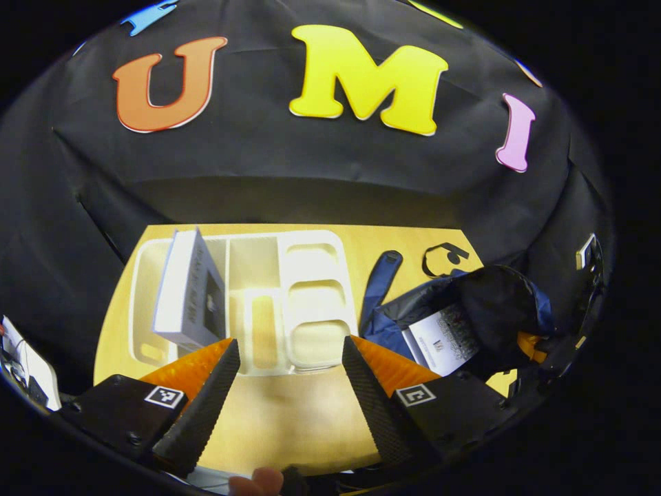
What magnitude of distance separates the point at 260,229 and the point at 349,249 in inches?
10.45

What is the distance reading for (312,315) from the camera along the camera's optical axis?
0.287 meters

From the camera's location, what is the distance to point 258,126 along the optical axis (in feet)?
1.291

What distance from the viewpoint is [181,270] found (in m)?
0.197

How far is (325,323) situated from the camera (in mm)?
292

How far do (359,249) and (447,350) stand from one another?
377 mm

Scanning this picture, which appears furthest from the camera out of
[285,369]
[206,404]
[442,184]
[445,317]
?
[442,184]

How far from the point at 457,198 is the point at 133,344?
0.859 m

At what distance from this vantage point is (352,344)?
0.134 metres

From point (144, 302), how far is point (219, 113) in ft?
1.525

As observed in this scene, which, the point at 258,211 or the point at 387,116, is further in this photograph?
the point at 258,211

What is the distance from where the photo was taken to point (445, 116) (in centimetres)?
38.8

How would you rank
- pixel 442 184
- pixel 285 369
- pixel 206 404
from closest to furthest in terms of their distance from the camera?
pixel 206 404 → pixel 285 369 → pixel 442 184

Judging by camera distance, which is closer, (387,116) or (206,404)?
(206,404)

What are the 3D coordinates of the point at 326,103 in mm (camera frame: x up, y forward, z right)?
(350, 373, 8)

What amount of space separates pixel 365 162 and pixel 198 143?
0.405 metres

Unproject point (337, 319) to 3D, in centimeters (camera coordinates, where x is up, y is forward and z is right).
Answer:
(-11.5, 29.4, 1.2)

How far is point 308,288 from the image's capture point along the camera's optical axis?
311mm

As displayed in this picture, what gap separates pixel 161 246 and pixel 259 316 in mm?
253

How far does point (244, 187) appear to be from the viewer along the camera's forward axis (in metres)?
0.507

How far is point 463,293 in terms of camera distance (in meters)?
0.374

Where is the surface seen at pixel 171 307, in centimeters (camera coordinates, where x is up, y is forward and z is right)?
(-6.6, 16.0, -15.0)

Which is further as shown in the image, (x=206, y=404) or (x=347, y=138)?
(x=347, y=138)
